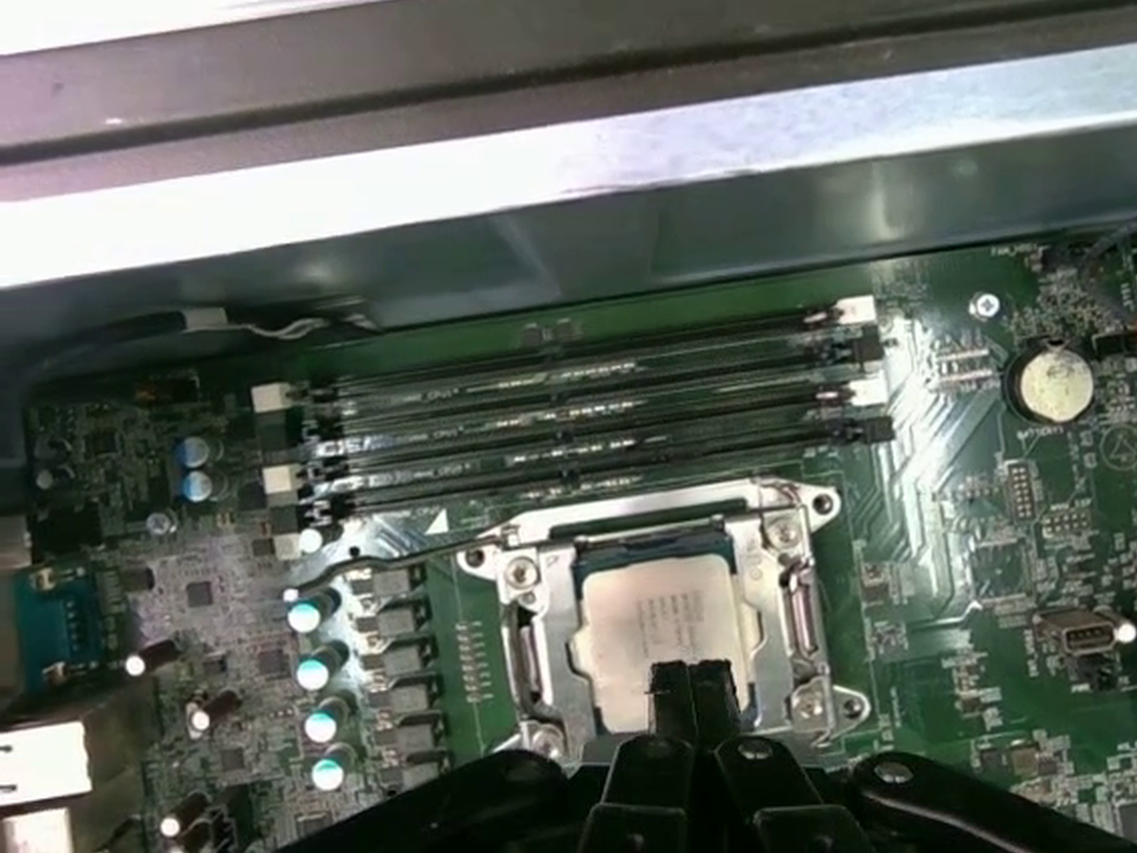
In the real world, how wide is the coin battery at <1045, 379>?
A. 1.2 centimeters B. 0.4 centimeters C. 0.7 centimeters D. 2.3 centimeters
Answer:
D
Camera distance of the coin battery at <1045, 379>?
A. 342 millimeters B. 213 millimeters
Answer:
B
